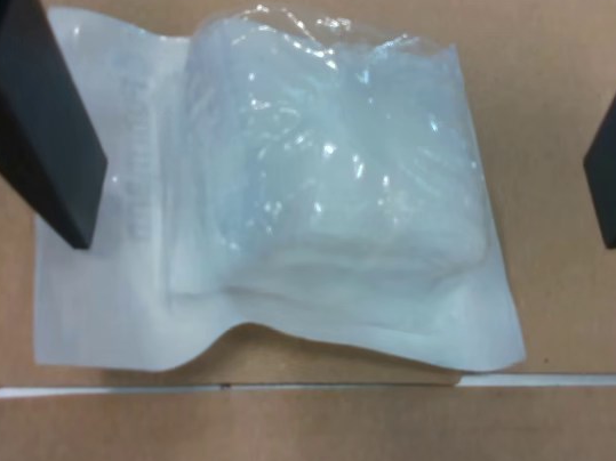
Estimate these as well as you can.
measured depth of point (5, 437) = 11.4 cm.
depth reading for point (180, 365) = 12.2 cm.
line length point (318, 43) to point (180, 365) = 5.9 cm.
